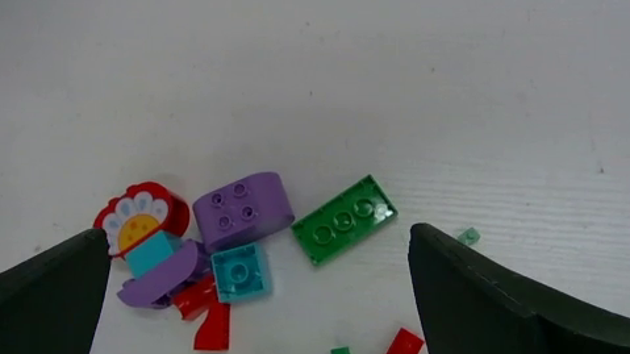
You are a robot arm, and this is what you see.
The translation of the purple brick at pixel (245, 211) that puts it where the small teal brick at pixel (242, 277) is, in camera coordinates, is 3 millimetres to the left, 44 millimetres down and 15 millimetres forward.
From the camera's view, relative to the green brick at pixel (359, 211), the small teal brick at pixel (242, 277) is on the left.
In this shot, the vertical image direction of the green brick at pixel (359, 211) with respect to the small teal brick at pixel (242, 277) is up.
